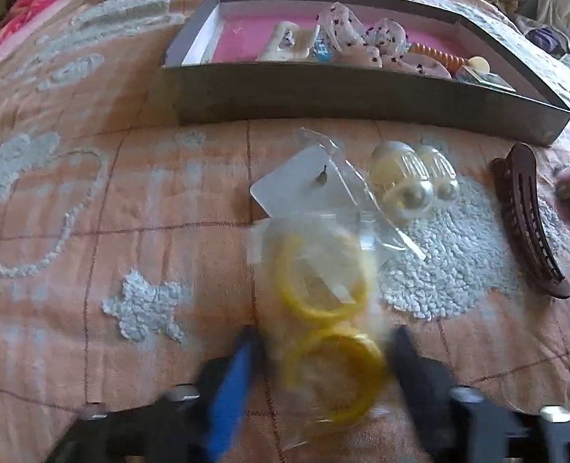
Depth reading at the pink-lined box at pixel [365, 100] (centimetres)? Digits only. -> 17.0
Hey, which is nearer the camera, the peach quilt at pixel [66, 239] or point [72, 128]? -> peach quilt at pixel [66, 239]
Find the distance between the bagged white earring card at pixel [303, 181] and the pink-lined box at pixel [365, 100]. (in centimetres) Digits only. -> 7.3
Of the bagged white earring card at pixel [303, 181] and point [292, 410], which has the smaller depth? -> point [292, 410]
Check which of point [427, 28] and point [518, 24] is farther from the camera. -> point [518, 24]
